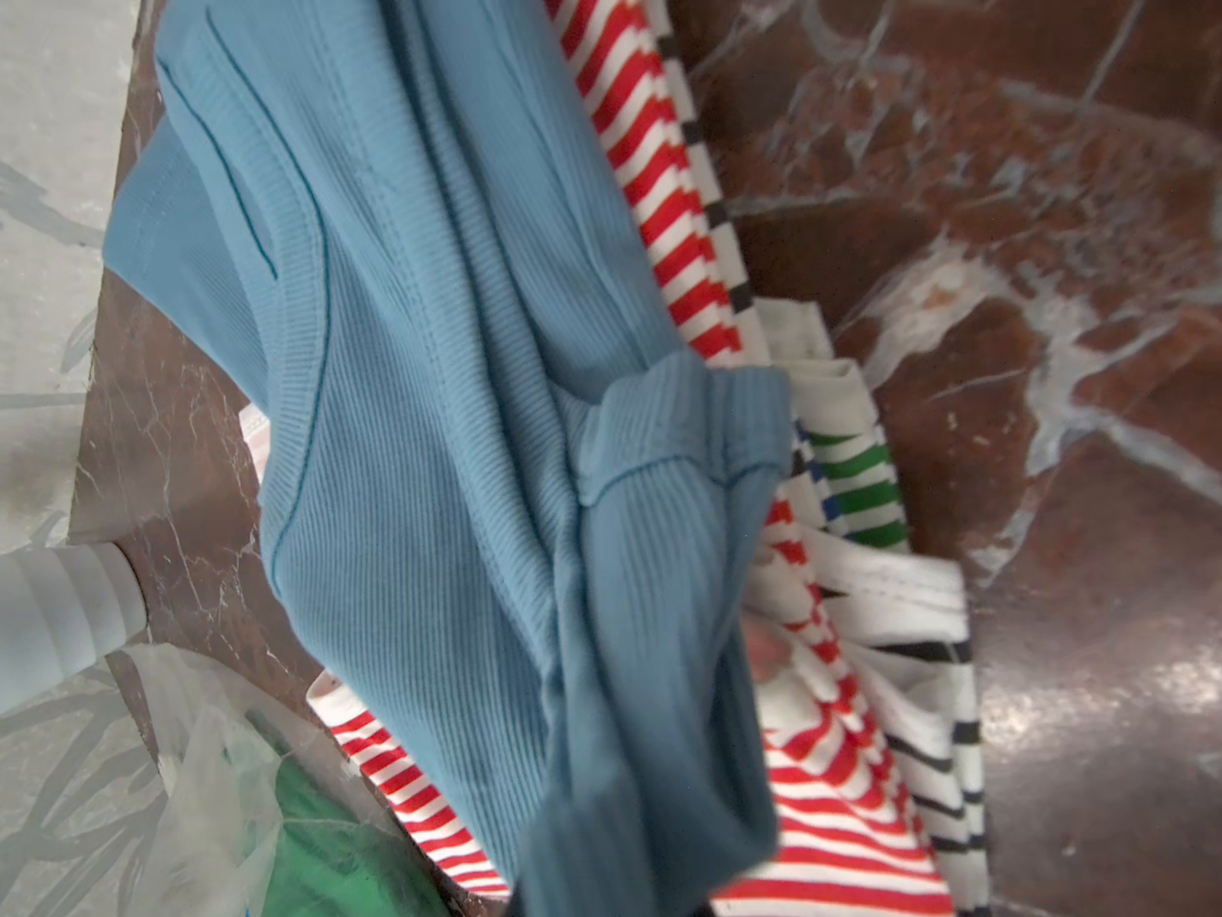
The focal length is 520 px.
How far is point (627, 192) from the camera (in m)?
0.114
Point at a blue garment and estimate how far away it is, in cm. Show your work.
Pixel: (372, 224)
Endpoints: (265, 565), (663, 305)
Size in the image = √((663 - 265)² + (565 - 305)²) = 475 px
Physical size ≈ 11.7 cm
Depth = focal length · physical size / size in the image = 520 · 11.7 / 475 = 12.8 cm
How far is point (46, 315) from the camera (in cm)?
40.9
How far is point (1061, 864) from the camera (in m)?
0.127
